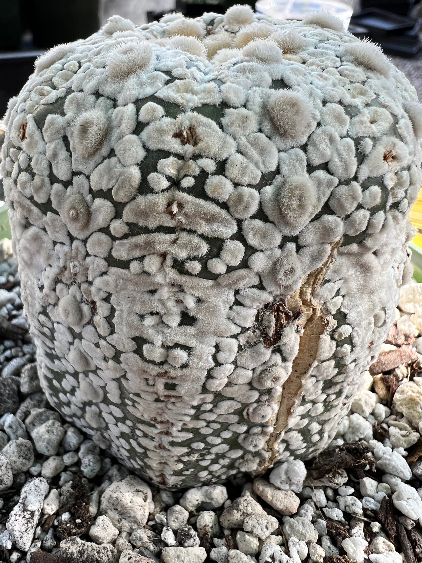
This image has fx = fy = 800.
The longest visible dimension of the dried brown tissue @ x=305, y=350 is 3.8 cm.
Relative to the camera, the dried brown tissue @ x=305, y=350 sits at a depth of 12.4 cm.
